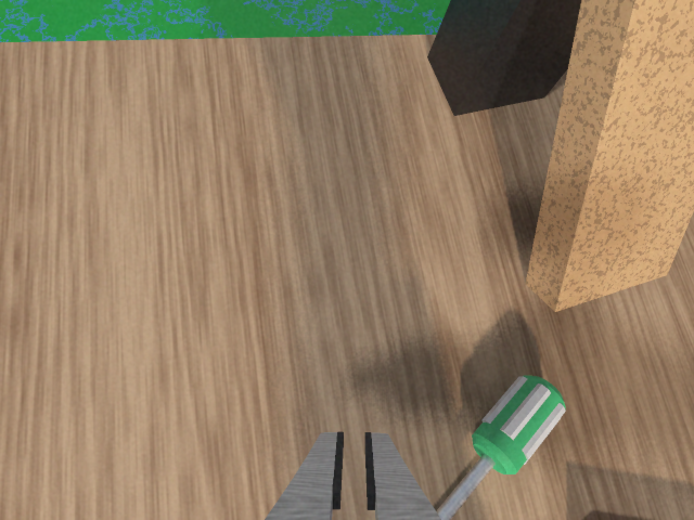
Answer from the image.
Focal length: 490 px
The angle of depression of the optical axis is 68 deg.
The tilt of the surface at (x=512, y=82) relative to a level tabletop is 90 deg.
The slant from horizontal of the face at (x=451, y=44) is 90 deg.
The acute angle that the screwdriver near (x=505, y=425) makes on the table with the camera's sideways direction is 44 deg.
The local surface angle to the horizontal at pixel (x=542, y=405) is 9 deg.
